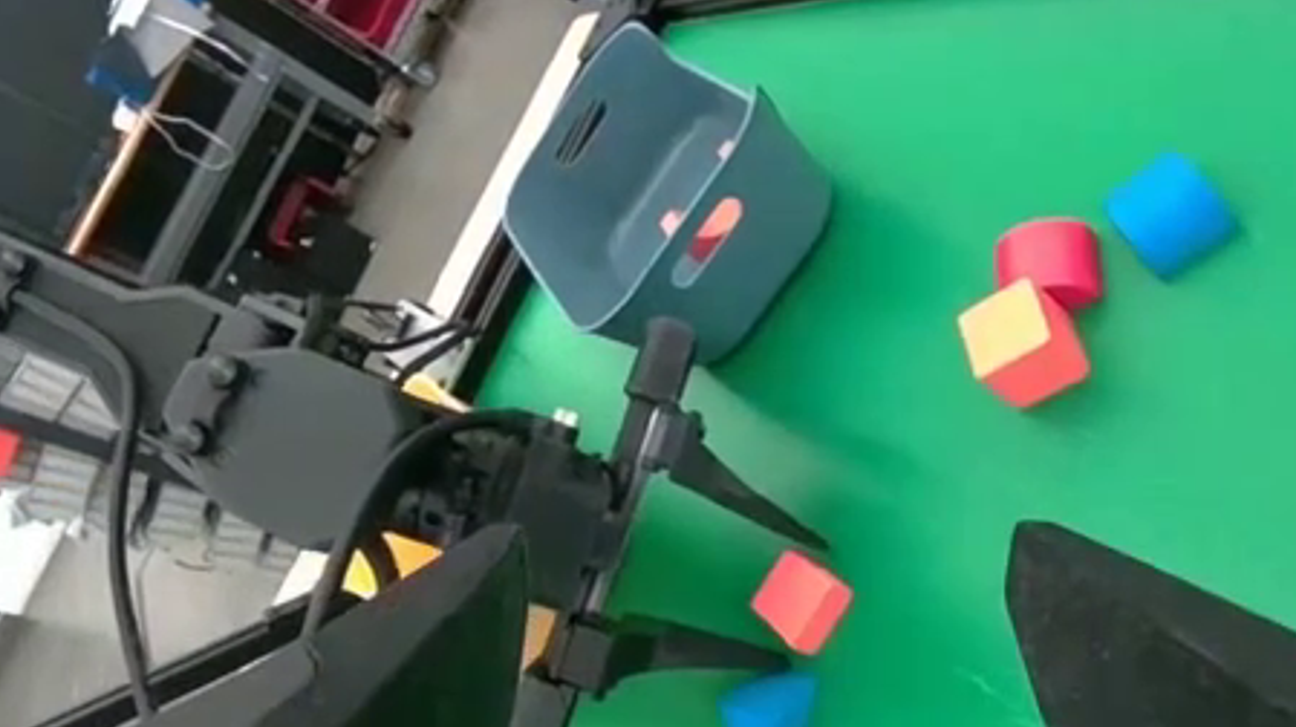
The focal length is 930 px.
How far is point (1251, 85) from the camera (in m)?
0.326
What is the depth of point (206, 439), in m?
0.295
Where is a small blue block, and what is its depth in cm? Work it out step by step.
Pixel: (1167, 209)
Endpoints: (1140, 175), (1201, 255)
Apparent size = sqrt((1201 - 1140)^2 + (255 - 175)^2) = 101 px
Actual size ≈ 3.4 cm
Distance from the camera = focal length * actual size / apparent size = 930 * 3.4 / 101 = 31.3 cm
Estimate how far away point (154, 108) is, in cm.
338.9
